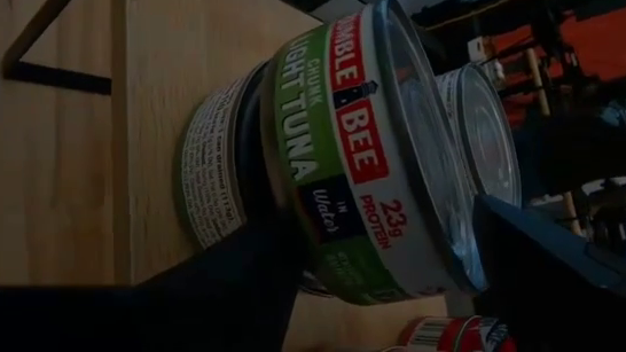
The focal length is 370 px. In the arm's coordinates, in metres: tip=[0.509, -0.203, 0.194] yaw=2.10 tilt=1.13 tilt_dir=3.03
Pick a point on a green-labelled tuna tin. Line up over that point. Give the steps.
Green-labelled tuna tin: at (352, 157)
Spot straight below the gripper: (106, 268)
Offset right in the image ≈ -0.029 m, ignoring height (the point only appears right of the landing spot because of the viewpoint)
Offset up in the image ≈ 0.004 m
Image right, in the arm's axes = (cos(yaw), sin(yaw)) = (cos(2.10), sin(2.10)) = (-0.505, 0.863)
Image up, in the arm's axes = (-sin(yaw), cos(yaw)) = (-0.863, -0.505)
Move = offset right × image right + offset up × image up = -0.029 × (-0.505, 0.863) + 0.004 × (-0.863, -0.505) = (0.011, -0.027) m
Goal = tip + move = (0.509, -0.203) + (0.011, -0.027) = (0.520, -0.230) m
Distance to move = √(0.011² + (-0.027)²) = 0.029 m
Already lined up (within 0.02 m)? 0.029 ≥ 0.02, so no
